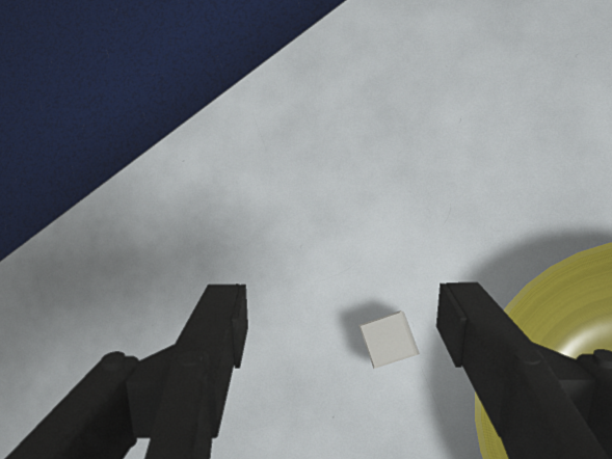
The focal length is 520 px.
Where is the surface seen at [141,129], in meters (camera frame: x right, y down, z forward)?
(-0.413, -0.252, 1.295)

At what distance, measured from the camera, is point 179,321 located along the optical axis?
356 millimetres

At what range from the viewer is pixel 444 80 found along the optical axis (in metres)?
0.34

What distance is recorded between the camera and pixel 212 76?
50.03 inches

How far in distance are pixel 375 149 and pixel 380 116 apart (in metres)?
0.02

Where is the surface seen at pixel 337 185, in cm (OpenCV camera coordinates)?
(2.1, -2.9, 34.6)

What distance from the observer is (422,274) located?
319mm

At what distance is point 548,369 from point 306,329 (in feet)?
0.80

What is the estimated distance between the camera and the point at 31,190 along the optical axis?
4.425ft

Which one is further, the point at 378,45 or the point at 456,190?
the point at 378,45

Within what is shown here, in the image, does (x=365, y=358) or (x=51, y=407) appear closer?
(x=365, y=358)

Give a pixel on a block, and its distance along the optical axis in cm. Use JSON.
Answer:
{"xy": [389, 339], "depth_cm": 29.2}

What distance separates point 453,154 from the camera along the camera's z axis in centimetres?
32.9

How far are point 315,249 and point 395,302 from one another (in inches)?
2.44

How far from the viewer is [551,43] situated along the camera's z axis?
1.074ft

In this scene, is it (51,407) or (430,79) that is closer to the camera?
(430,79)

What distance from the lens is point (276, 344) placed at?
335 millimetres

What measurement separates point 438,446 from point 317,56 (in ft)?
0.87
